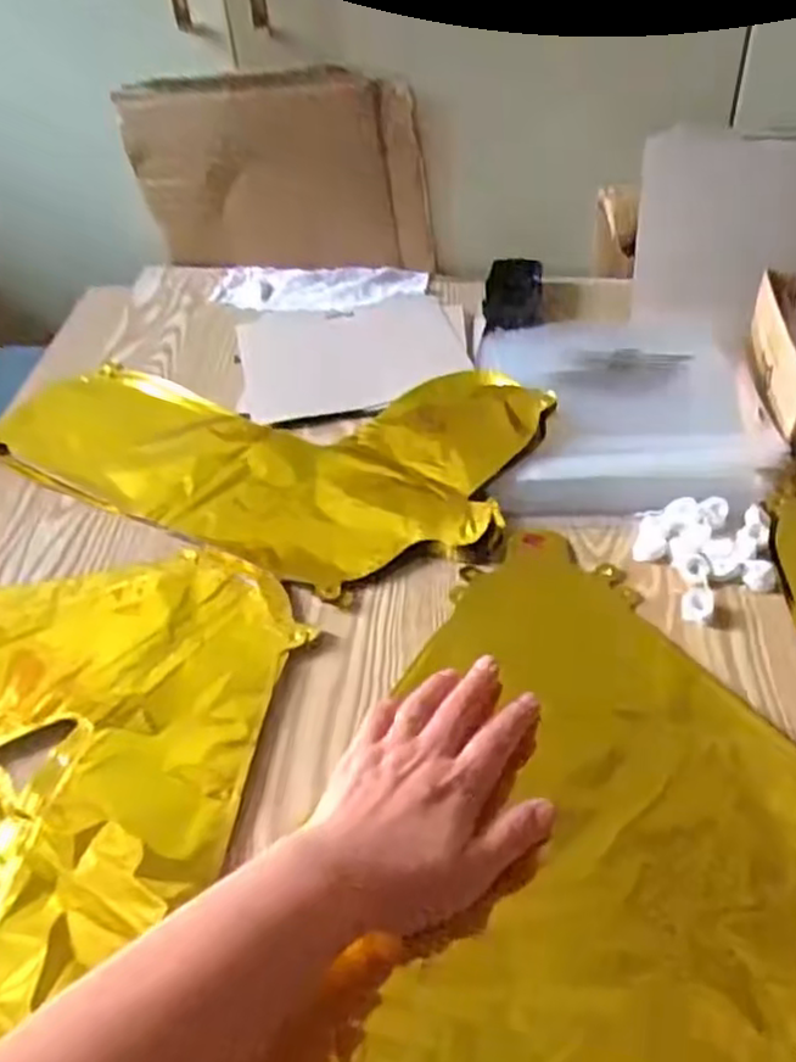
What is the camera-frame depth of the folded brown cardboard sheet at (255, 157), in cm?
82.6
